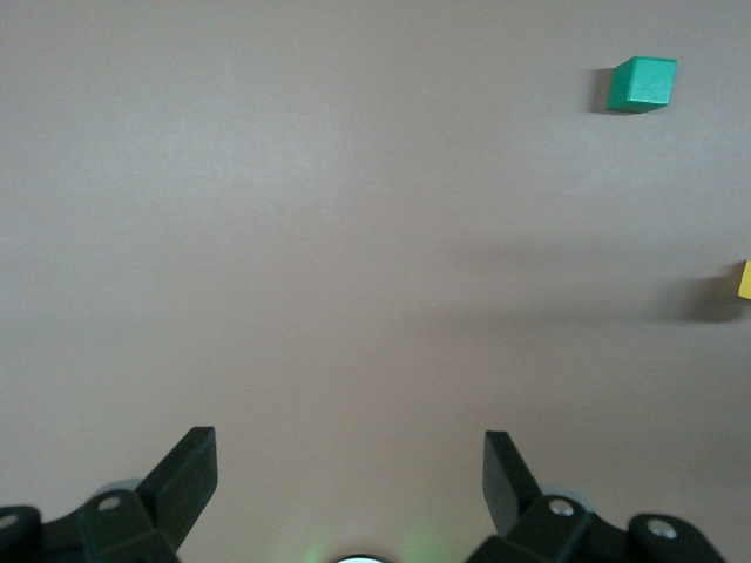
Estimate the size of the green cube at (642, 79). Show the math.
True span ≈ 6.0 cm
Opposite edges: (639, 112), (645, 57)
Apparent span = √((645 - 639)² + (112 - 57)²) = 55 px
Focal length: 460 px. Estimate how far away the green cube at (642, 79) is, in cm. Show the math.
Distance from the camera = focal length × true span / apparent span = 460 × 6.0 / 55 = 50.2 cm
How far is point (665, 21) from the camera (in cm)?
54.6
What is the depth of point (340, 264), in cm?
61.0
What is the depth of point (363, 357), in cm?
63.3
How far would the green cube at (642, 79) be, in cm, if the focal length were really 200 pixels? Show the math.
Distance from the camera = focal length × true span / apparent span = 200 × 6.0 / 55 = 21.8 cm
